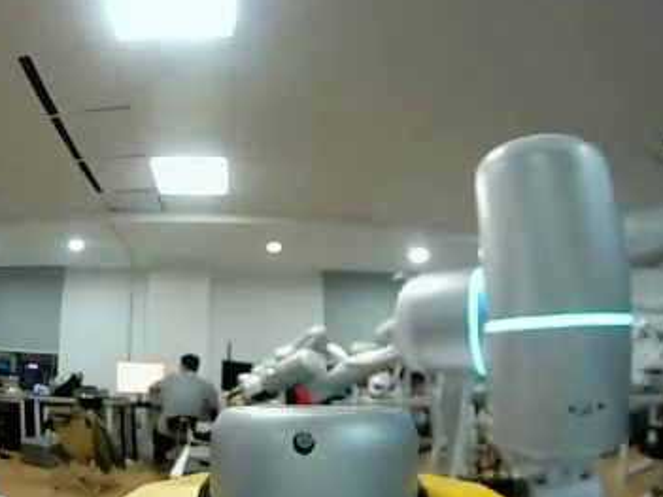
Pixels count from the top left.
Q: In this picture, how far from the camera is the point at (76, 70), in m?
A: I'd estimate 1.74 m.
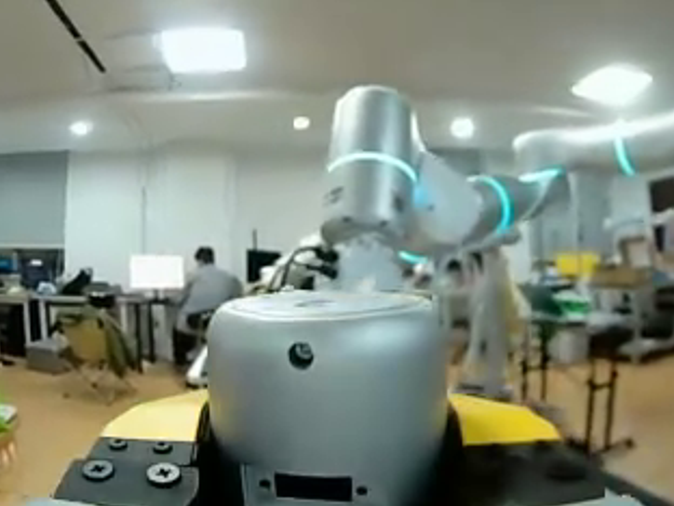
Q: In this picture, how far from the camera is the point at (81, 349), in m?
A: I'd estimate 3.23 m.
